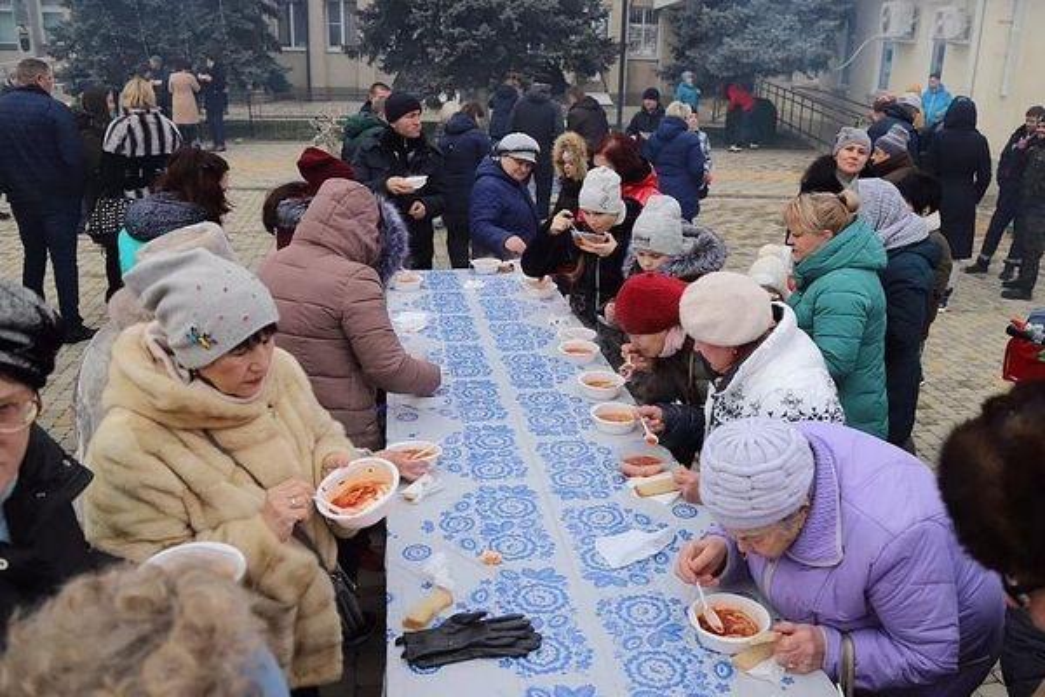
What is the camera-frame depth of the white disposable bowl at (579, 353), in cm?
484.8
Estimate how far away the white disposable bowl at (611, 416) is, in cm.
388.5
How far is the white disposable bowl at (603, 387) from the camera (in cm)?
430.9
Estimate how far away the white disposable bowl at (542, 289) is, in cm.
606.8
